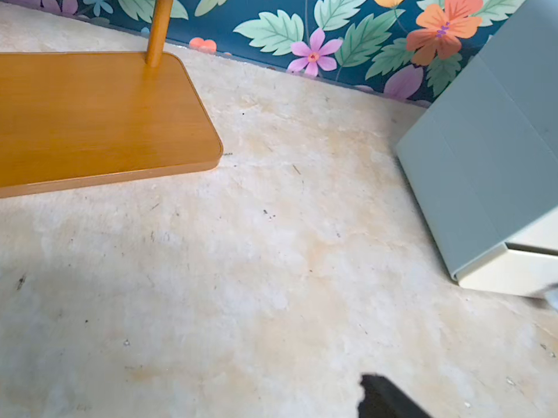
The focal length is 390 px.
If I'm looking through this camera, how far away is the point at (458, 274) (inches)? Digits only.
13.9
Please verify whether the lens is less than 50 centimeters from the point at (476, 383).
Yes
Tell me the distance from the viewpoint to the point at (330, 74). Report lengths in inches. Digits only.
19.6
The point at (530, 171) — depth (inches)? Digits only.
12.3
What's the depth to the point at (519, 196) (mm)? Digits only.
316
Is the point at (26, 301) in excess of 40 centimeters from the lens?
No
